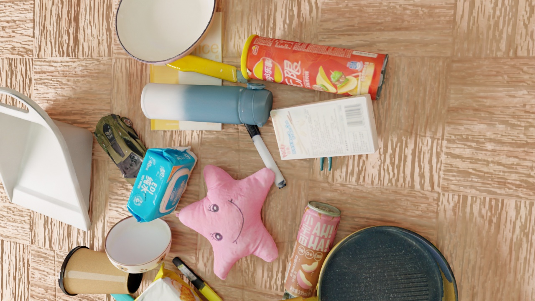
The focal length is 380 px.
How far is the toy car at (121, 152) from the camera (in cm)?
72.1
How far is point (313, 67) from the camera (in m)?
0.554
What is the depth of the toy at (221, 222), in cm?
64.4
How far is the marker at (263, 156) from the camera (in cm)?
64.8
